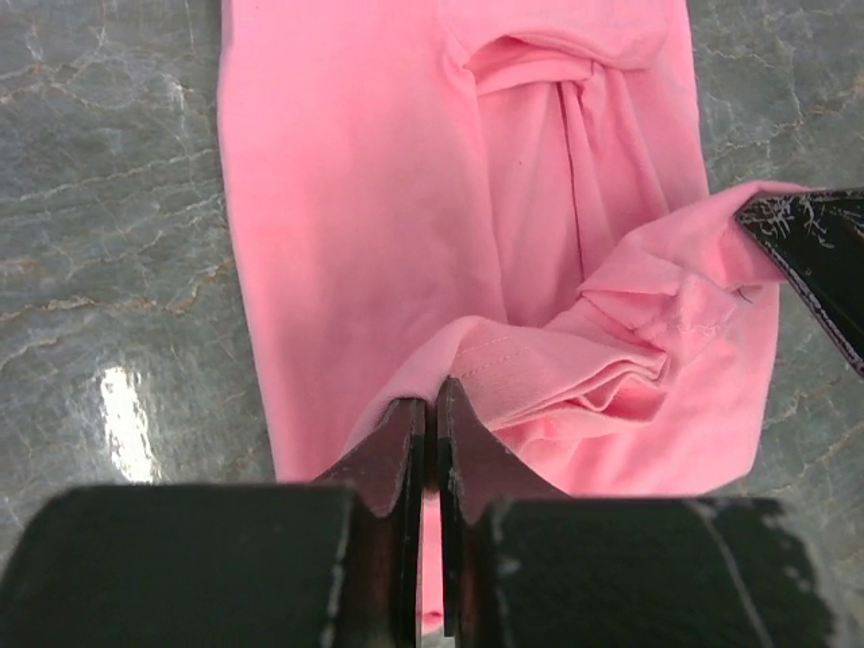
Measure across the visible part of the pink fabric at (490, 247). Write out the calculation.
Real span ≈ 19.5 cm
Opposite edges: (235, 247), (749, 247)
Span in the image = 749 - 235 = 514 px
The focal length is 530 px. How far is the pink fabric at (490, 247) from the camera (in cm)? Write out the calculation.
Depth = focal length * real span / span in the image = 530 * 19.5 / 514 = 20.1 cm
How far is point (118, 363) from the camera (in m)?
0.19
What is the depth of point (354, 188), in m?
0.21
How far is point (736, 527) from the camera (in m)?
0.03
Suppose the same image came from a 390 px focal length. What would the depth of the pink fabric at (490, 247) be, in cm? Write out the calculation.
Depth = focal length * real span / span in the image = 390 * 19.5 / 514 = 14.8 cm
